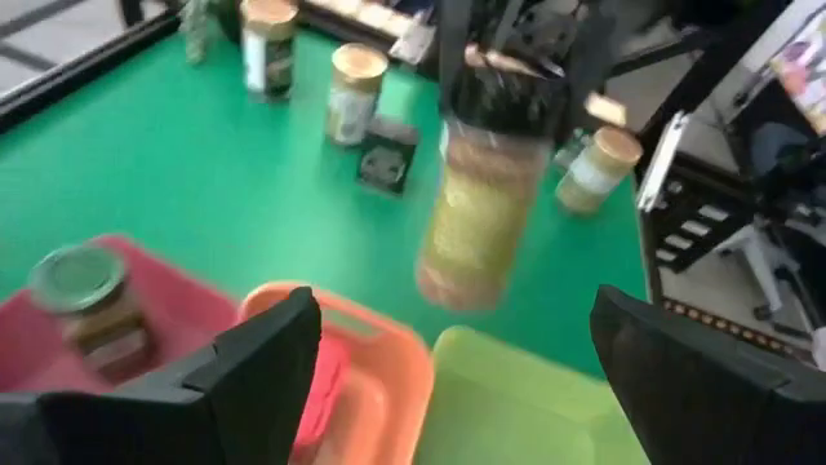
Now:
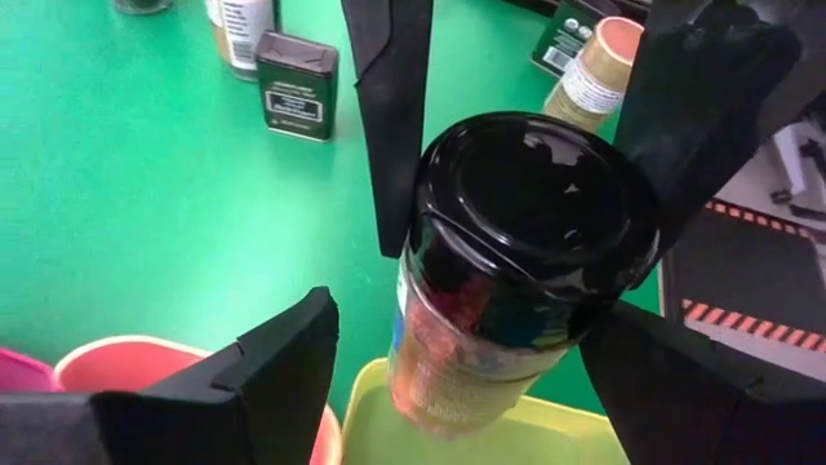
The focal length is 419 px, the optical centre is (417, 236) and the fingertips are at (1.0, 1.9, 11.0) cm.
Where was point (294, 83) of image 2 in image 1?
[388, 152]
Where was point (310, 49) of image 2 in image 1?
[403, 130]
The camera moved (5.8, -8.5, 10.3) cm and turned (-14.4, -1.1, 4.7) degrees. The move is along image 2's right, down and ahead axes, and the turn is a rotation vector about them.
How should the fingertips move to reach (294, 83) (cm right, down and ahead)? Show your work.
Same point in image 1: (388, 152)
Lens distortion: small
Corrected for the turn = (388, 152) rotated by (14.4, 1.1, -4.7) degrees = (382, 37)
Shift in x = 382 − 294 = 88 px
Pixels from centre = 382 − 417 = -35 px
Depth = (focal length × move right − pixels from centre × move ahead) / shift = (419 × 5.8 − (-35) × 10.3) / 88 = (2430.2 − (-360.5)) / 88 = 2790.7 / 88 = 31.7 cm
Right of the camera = (x − centre x) × depth / focal length = (294 − 417) × 31.7 / 419 = -9.3 cm
Down from the camera = (y − centre y) × depth / focal length = (83 − 236) × 31.7 / 419 = -11.6 cm
Offset = (right, down, depth) − fingertips = (-9.3, -11.6, 31.7) − (1.0, 1.9, 11.0) = (-10.3, -13.5, 20.7) cm
Between the fingers? no
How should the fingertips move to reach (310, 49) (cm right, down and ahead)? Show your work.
Same point in image 1: (403, 130)
Lens distortion: small
Corrected for the turn = (403, 130) rotated by (14.4, 1.1, -4.7) degrees = (396, 9)
Shift in x = 396 − 310 = 86 px
Pixels from centre = 396 − 417 = -21 px
Depth = (focal length × move right − pixels from centre × move ahead) / shift = (419 × 5.8 − (-21) × 10.3) / 86 = (2430.2 − (-216.3)) / 86 = 2646.5 / 86 = 30.8 cm
Right of the camera = (x − centre x) × depth / focal length = (310 − 417) × 30.8 / 419 = -7.9 cm
Down from the camera = (y − centre y) × depth / focal length = (49 − 236) × 30.8 / 419 = -13.7 cm
Offset = (right, down, depth) − fingertips = (-7.9, -13.7, 30.8) − (1.0, 1.9, 11.0) = (-8.9, -15.6, 19.8) cm
Between the fingers? no
